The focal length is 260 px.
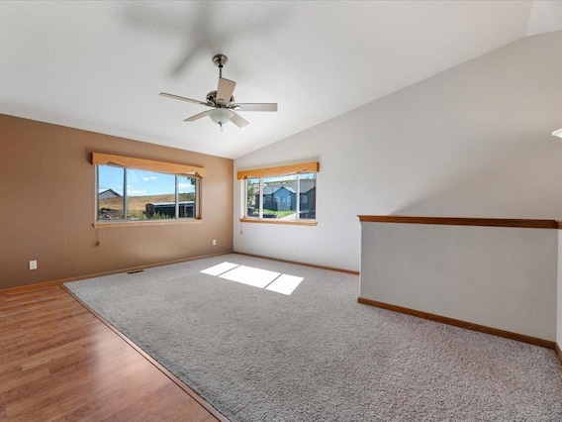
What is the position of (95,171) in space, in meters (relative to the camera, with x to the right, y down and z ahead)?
(-2.99, -0.63, 4.11)

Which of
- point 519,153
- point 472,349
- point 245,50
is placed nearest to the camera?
point 472,349

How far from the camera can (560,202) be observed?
3.09m

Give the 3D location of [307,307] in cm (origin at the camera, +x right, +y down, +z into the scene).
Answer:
(29, 108, 297)

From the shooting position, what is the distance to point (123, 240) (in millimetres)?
4450

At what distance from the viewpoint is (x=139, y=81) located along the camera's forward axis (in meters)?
3.08

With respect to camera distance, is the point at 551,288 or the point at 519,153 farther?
the point at 519,153

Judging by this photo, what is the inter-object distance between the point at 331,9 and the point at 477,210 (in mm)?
2937

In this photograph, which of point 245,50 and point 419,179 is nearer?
point 245,50

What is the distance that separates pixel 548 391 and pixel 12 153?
5744 millimetres

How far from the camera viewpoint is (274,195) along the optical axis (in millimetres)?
5780

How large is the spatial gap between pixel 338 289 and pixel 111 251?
3717 mm

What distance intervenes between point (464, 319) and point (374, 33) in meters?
2.95

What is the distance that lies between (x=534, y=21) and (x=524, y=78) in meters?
0.58

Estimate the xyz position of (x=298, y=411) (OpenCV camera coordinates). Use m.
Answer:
(0.09, 1.11, 1.46)

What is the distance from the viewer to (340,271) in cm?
456

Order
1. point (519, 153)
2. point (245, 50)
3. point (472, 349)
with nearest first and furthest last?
point (472, 349) < point (245, 50) < point (519, 153)

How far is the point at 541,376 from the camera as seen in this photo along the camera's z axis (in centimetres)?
184

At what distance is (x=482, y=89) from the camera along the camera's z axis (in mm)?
3467

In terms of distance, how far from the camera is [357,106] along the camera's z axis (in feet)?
14.3

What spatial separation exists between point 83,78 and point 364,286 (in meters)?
4.00

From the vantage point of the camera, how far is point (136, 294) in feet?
10.7

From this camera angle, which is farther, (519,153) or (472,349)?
(519,153)
